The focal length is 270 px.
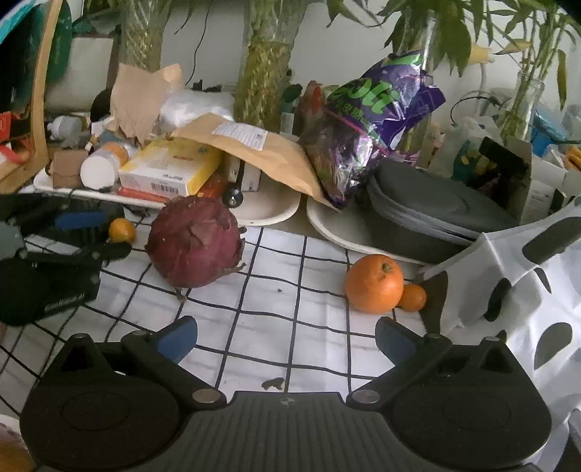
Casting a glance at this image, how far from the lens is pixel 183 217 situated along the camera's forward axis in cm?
18.7

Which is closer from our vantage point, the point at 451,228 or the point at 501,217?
the point at 451,228

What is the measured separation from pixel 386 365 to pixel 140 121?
408 mm

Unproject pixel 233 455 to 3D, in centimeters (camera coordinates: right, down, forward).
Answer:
(-1.0, 3.7, 3.9)

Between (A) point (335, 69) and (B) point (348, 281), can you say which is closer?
(B) point (348, 281)

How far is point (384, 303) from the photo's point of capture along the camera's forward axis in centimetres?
21.0

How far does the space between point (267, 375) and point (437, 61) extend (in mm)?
467

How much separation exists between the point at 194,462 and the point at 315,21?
3.161 feet

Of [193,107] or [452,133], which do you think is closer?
[193,107]

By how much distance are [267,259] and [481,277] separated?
0.671 ft

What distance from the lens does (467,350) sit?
0.243 ft

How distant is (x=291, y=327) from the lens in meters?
0.21

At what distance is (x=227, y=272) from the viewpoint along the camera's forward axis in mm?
214

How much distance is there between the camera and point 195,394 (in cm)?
5.7

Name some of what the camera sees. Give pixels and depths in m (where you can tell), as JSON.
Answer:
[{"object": "large orange", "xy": [373, 282], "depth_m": 0.209}, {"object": "cow-print fabric", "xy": [526, 276]}, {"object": "checked tablecloth", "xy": [276, 327], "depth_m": 0.209}, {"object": "dark red dragon fruit", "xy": [196, 240], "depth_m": 0.185}]

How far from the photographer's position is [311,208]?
310 mm

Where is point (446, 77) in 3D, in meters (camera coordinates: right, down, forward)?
(0.527, -0.579, 0.643)

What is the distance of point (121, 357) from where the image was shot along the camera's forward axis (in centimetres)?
7.2
